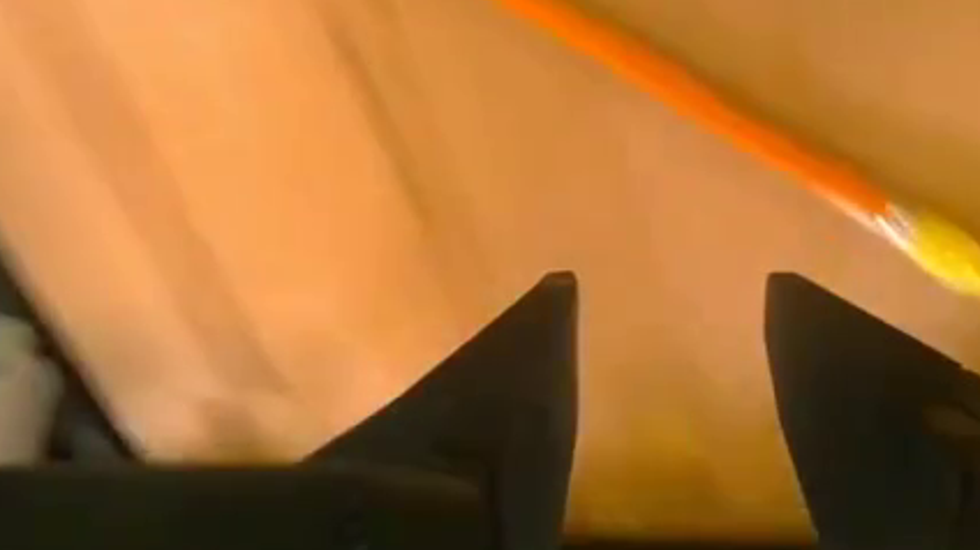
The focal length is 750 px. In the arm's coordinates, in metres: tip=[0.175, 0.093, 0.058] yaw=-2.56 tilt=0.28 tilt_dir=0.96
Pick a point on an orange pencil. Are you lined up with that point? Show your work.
Orange pencil: pixel (615, 58)
Going straight down, the gripper lands at: (712, 145)
Gap right in the picture ~ -0.022 m
Gap up in the picture ~ 0.019 m
Picture right, in the arm's axes = (cos(yaw), sin(yaw)) = (cos(-2.56), sin(-2.56)) = (-0.836, -0.549)
Picture up, in the arm's axes = (-sin(yaw), cos(yaw)) = (0.549, -0.836)
Move = gap right * picture right + gap up * picture up = -0.022 * (-0.836, -0.549) + 0.019 * (0.549, -0.836) = (0.029, -0.004) m
Goal = tip + move = (0.175, 0.093) + (0.029, -0.004) = (0.204, 0.089) m
Distance to move = sqrt(0.029**2 + (-0.004)**2) = 0.029 m
Lined up (within 0.02 m)? 0.029 >= 0.02, so no
